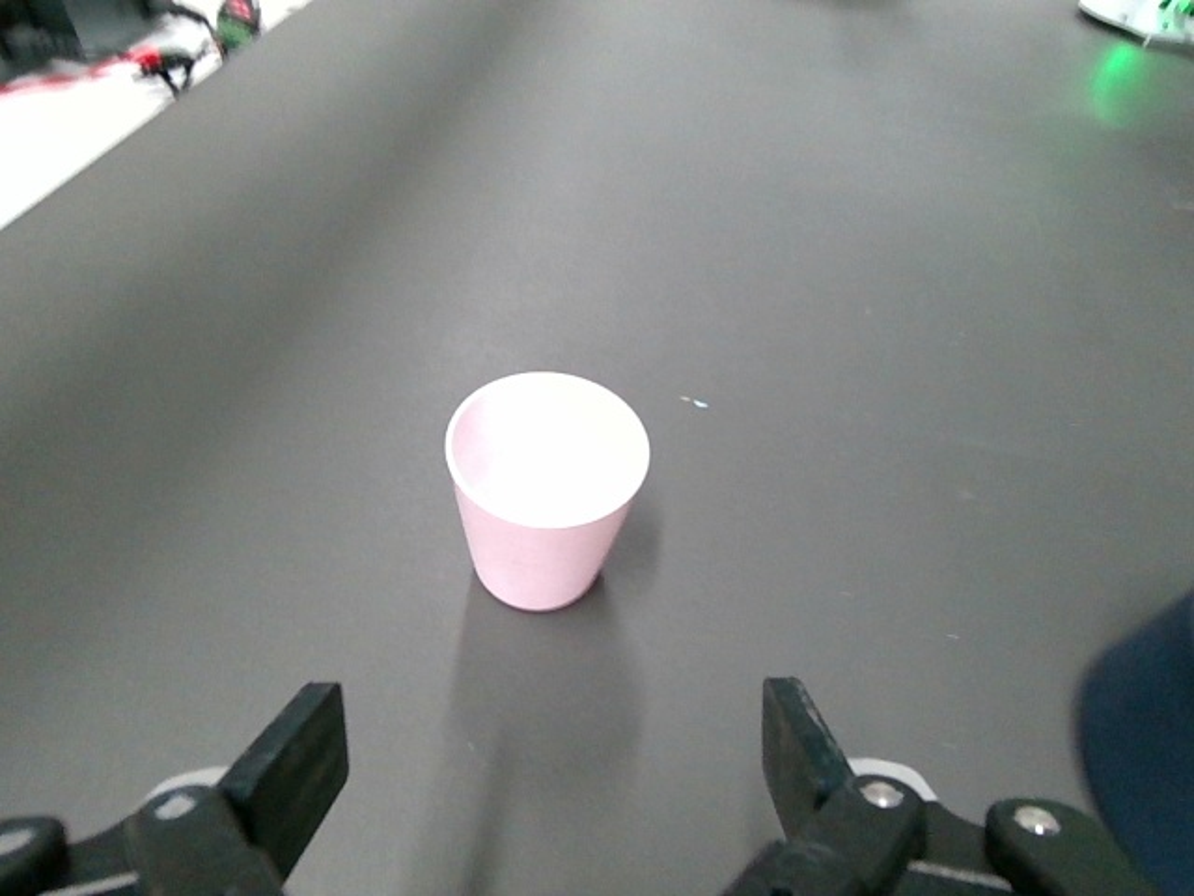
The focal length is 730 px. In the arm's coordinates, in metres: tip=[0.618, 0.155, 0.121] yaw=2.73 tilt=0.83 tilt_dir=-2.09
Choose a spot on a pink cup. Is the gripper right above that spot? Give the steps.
Pink cup: pixel (549, 488)
Where the gripper would land: (540, 859)
Gap right in the image ~ -0.003 m
Gap up in the image ~ 0.141 m
Image right, in the arm's axes = (cos(yaw), sin(yaw)) = (cos(2.73), sin(2.73)) = (-0.916, 0.400)
Image up, in the arm's axes = (-sin(yaw), cos(yaw)) = (-0.400, -0.916)
Move = gap right * image right + gap up * image up = -0.003 * (-0.916, 0.400) + 0.141 * (-0.400, -0.916) = (-0.054, -0.130) m
New position = tip + move = (0.618, 0.155) + (-0.054, -0.130) = (0.564, 0.025) m
Length of the move = sqrt((-0.054)**2 + (-0.130)**2) = 0.141 m
Lined up (within 0.02 m)? 0.141 >= 0.02, so no
